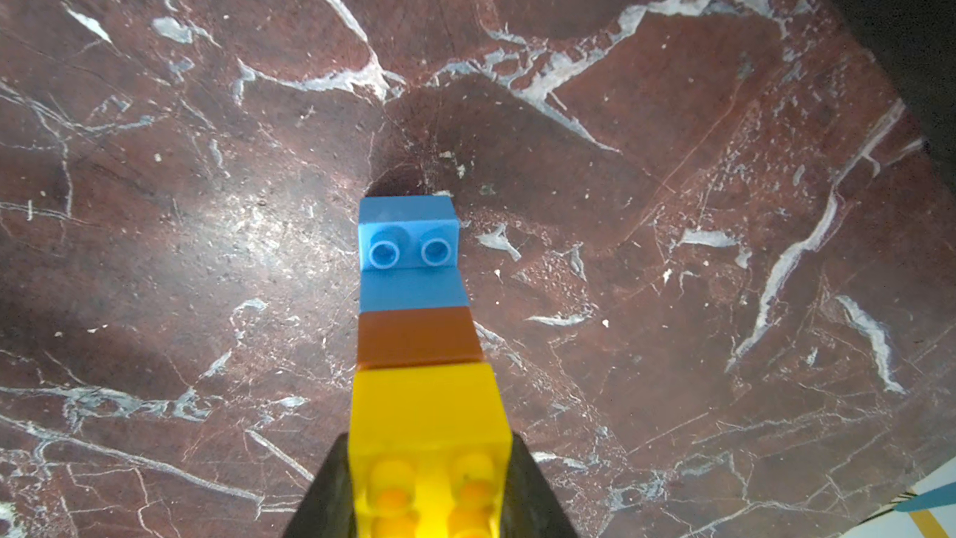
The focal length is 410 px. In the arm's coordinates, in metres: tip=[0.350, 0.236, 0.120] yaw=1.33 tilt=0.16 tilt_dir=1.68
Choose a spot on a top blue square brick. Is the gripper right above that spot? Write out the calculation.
Top blue square brick: pixel (409, 227)
Spot straight below the gripper: (428, 453)
Offset right in the image: about 0.001 m
Offset up in the image: about 0.033 m
Image right, in the arm's axes = (cos(yaw), sin(yaw)) = (cos(1.33), sin(1.33)) = (0.238, 0.971)
Image up, in the arm's axes = (-sin(yaw), cos(yaw)) = (-0.971, 0.238)
Move = offset right * image right + offset up * image up = 0.001 * (0.238, 0.971) + 0.033 * (-0.971, 0.238) = (-0.032, 0.009) m
New position = tip + move = (0.350, 0.236) + (-0.032, 0.009) = (0.318, 0.245) m
Length of the move = sqrt((-0.032)^2 + 0.009^2) = 0.033 m
Lined up (within 0.02 m)? 0.033 >= 0.02, so no
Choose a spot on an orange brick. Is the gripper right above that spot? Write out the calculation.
Orange brick: pixel (429, 336)
Spot straight below the gripper: (428, 453)
Offset right in the image: about 0.003 m
Offset up in the image: about 0.019 m
Image right, in the arm's axes = (cos(yaw), sin(yaw)) = (cos(1.33), sin(1.33)) = (0.238, 0.971)
Image up, in the arm's axes = (-sin(yaw), cos(yaw)) = (-0.971, 0.238)
Move = offset right * image right + offset up * image up = 0.003 * (0.238, 0.971) + 0.019 * (-0.971, 0.238) = (-0.018, 0.007) m
New position = tip + move = (0.350, 0.236) + (-0.018, 0.007) = (0.332, 0.243) m
Length of the move = sqrt((-0.018)^2 + 0.007^2) = 0.019 m
Lined up (within 0.02 m)? 0.019 < 0.02, so yes
